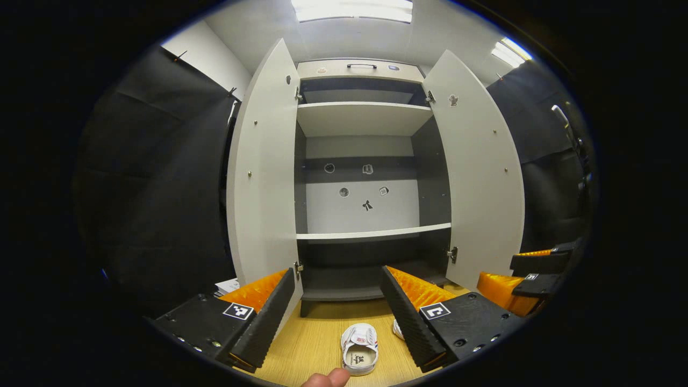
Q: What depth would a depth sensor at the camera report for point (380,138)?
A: approximately 69.2 cm
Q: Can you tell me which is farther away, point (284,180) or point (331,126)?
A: point (331,126)
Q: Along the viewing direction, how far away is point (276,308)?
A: approximately 8.8 cm
